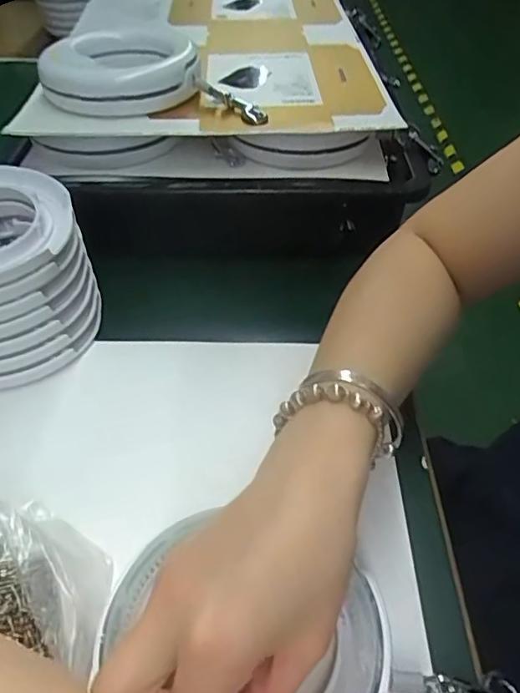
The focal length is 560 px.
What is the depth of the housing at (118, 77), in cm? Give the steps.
Edge pixels: (38, 79), (199, 67)
True size ~ 13.0 cm
Apparent size = sqrt((199 - 38)**2 + (79 - 67)**2) = 161 px
Distance = focal length * true size / apparent size = 560 * 13.0 / 161 = 45.2 cm
